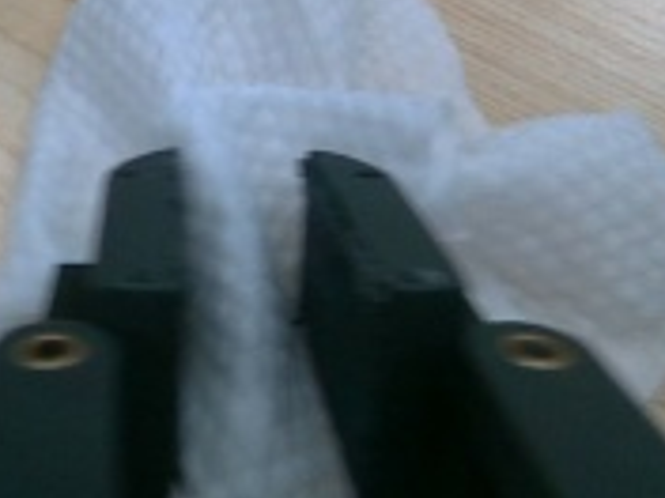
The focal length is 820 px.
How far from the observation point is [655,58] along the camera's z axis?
0.472 ft

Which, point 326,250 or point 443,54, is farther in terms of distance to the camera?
point 443,54

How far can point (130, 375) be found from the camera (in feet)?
0.230

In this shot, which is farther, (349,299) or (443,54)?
(443,54)

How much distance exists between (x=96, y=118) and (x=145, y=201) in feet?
0.088

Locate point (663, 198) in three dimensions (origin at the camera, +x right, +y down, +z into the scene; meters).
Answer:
(0.039, -0.007, 0.107)

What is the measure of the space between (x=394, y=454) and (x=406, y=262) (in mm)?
17

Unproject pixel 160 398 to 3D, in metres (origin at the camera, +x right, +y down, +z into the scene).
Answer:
(-0.015, 0.013, 0.071)

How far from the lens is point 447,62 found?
4.95 inches

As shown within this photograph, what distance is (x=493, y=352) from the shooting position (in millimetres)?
72

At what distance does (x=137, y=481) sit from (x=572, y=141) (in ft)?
0.215

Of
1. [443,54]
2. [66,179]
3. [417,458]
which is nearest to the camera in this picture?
[417,458]

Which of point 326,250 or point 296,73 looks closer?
point 326,250

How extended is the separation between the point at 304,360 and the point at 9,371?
0.038m

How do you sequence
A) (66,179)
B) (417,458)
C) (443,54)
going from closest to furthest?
1. (417,458)
2. (66,179)
3. (443,54)

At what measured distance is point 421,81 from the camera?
0.387 feet

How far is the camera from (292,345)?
0.304 feet

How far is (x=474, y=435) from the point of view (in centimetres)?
7.0

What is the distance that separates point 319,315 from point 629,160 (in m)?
0.045

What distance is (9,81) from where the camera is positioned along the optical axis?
0.122 m

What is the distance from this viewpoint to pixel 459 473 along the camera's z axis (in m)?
0.074

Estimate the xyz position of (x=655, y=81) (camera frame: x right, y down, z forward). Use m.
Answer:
(0.051, -0.027, 0.142)
